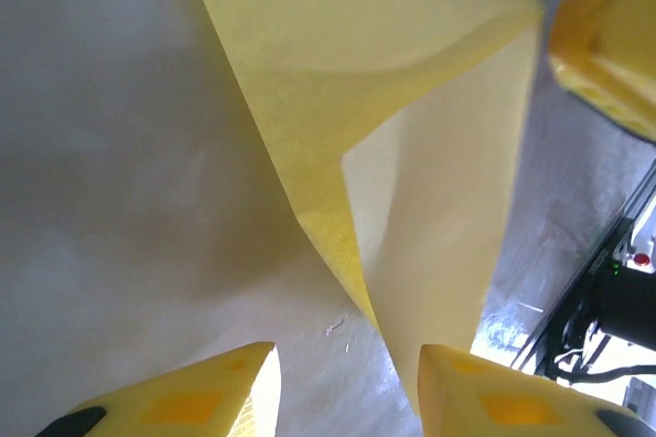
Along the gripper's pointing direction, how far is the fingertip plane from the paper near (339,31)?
49 millimeters
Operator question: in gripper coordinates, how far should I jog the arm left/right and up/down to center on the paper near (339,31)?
left: 3 millimeters and up: 64 millimeters
